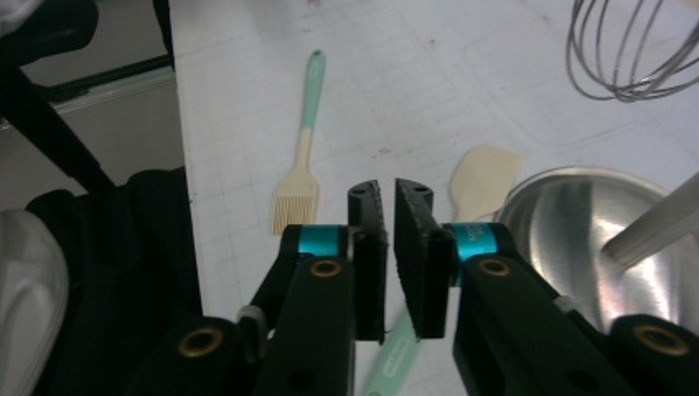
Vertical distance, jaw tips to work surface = 13.6 cm
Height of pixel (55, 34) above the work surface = 2.1 cm
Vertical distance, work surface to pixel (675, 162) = 0.0 cm
